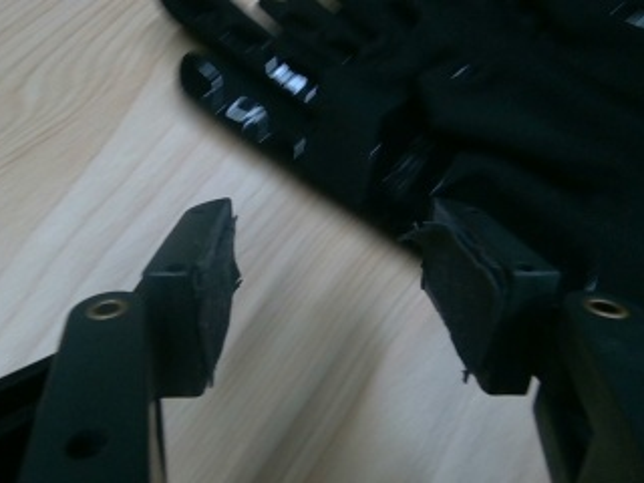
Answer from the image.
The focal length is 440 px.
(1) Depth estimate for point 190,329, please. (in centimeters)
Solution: ~7.3 centimeters
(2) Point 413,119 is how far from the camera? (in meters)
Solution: ~0.153 meters
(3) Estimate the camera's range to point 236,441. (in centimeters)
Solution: ~10.7 centimeters
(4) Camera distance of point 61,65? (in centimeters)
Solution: ~15.2 centimeters
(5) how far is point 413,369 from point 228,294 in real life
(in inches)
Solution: ~2.3 inches
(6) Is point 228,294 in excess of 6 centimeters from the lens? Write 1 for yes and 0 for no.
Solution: 1
